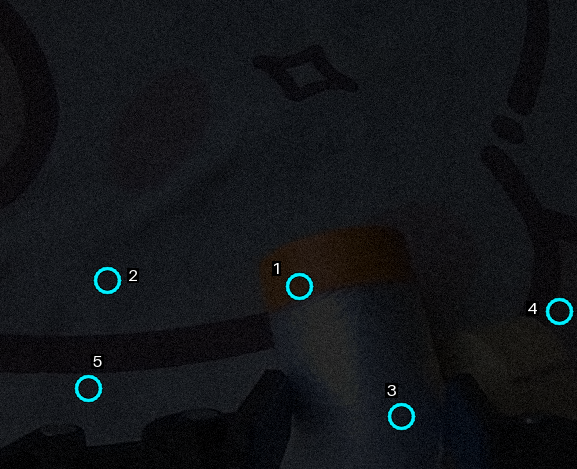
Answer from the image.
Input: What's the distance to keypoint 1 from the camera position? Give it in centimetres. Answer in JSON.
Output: {"result_cm": 15.2}
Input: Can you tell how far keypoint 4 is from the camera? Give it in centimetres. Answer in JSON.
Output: {"result_cm": 22.5}
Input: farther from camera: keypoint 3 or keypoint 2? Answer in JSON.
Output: {"result": "keypoint 2"}
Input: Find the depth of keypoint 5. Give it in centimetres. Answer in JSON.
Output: {"result_cm": 18.5}
